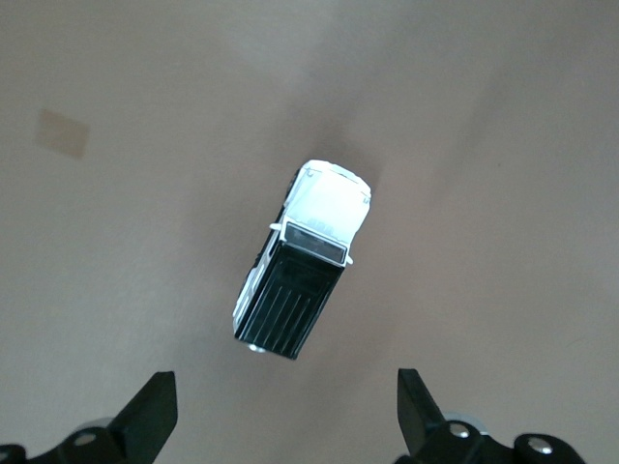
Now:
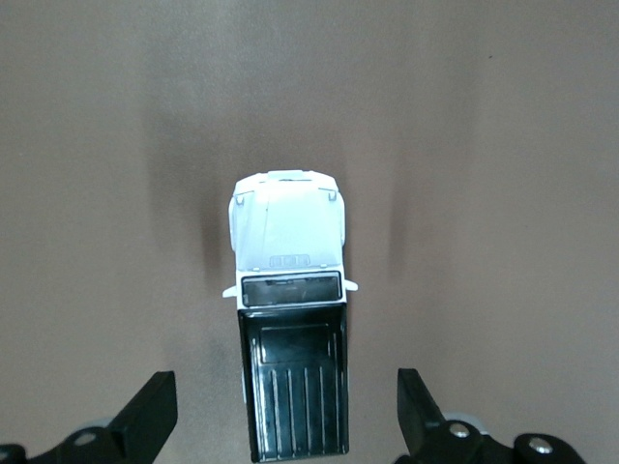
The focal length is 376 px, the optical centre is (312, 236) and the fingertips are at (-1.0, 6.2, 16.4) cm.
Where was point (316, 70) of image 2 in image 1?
[393, 115]
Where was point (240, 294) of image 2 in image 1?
[283, 231]
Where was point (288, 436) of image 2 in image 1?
[265, 332]
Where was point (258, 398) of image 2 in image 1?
[261, 299]
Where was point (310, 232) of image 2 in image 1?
[344, 216]
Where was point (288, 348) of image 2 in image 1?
[297, 277]
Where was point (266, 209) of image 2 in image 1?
[323, 187]
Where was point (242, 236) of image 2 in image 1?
[300, 196]
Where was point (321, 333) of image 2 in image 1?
[320, 278]
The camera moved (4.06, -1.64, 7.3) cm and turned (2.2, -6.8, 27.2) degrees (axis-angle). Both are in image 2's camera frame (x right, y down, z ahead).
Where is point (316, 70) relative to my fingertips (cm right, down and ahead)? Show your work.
In image 1: (393, 115)
Lens distortion: small
Corrected for the turn = (393, 115) rotated by (-2.2, 6.8, -27.2) degrees = (375, 93)
Parallax in x = 375 - 316 = 59 px
Pixels from centre = 375 - 312 = 63 px
Depth = (focal length * move right - pixels from centre * move ahead) / parallax = (376 * 4.06 - 63 * 7.3) / 59 = (1526.56 - 459.9) / 59 = 1066.66 / 59 = 18.1 cm
Right of the camera = (x - centre x) * depth / focal length = (316 - 312) * 18.1 / 376 = 0.2 cm
Down from the camera = (y - centre y) * depth / focal length = (70 - 236) * 18.1 / 376 = -8.0 cm
From the fingertips = (right, down, depth) - fingertips = (0.2, -8.0, 18.1) - (-1.0, 6.2, 16.4) = (1.2, -14.2, 1.7) cm
Would closing now pinch that exact spot? no
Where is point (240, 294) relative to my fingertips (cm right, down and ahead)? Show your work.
In image 1: (283, 231)
Lens distortion: small
Corrected for the turn = (283, 231) rotated by (-2.2, 6.8, -27.2) degrees = (330, 248)
Parallax in x = 330 - 240 = 90 px
Pixels from centre = 330 - 312 = 18 px
Depth = (focal length * move right - pixels from centre * move ahead) / parallax = (376 * 4.06 - 18 * 7.3) / 90 = (1526.56 - 131.4) / 90 = 1395.16 / 90 = 15.5 cm
Right of the camera = (x - centre x) * depth / focal length = (240 - 312) * 15.5 / 376 = -3.0 cm
Down from the camera = (y - centre y) * depth / focal length = (294 - 236) * 15.5 / 376 = 2.4 cm
From the fingertips = (right, down, depth) - fingertips = (-3.0, 2.4, 15.5) - (-1.0, 6.2, 16.4) = (-2.0, -3.8, -0.9) cm
Would closing now pinch that exact spot? no
